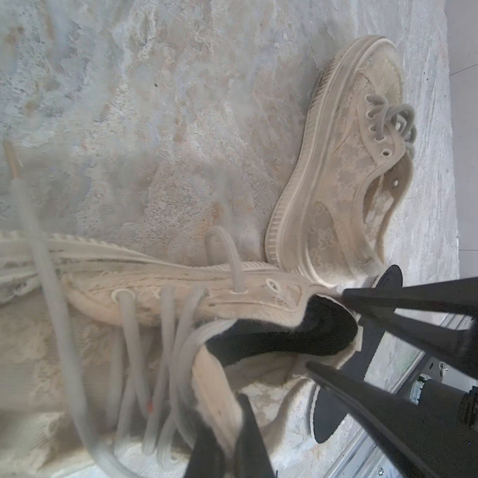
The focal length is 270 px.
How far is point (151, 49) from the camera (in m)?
0.179
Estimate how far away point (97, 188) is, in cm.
16.3
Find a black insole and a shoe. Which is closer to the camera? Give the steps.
Black insole: at (331, 412), depth ≈ 30.6 cm
Shoe: at (344, 191), depth ≈ 23.9 cm
Compare the depths: 23.9 < 30.6
Answer: shoe
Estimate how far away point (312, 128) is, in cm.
24.7
